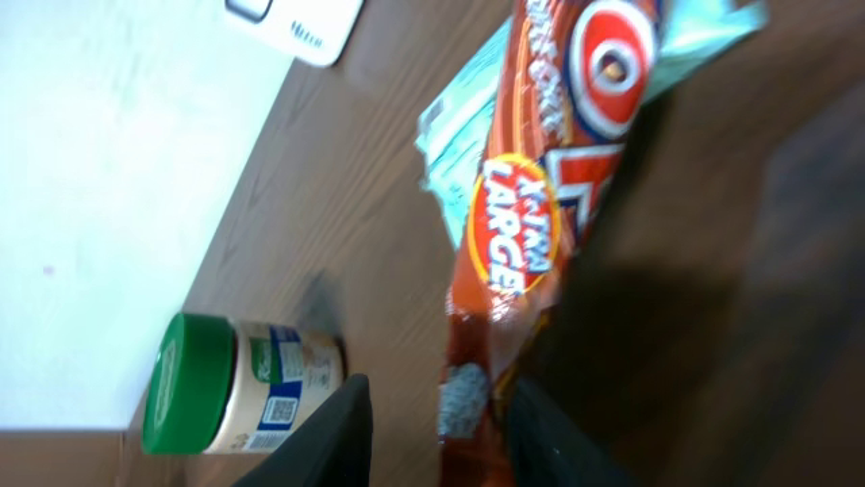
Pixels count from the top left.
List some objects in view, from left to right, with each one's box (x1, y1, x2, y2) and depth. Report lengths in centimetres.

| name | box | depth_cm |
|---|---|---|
| jar with green lid | [142, 314, 343, 455] | 19.2 |
| light blue packet | [415, 0, 768, 248] | 16.8 |

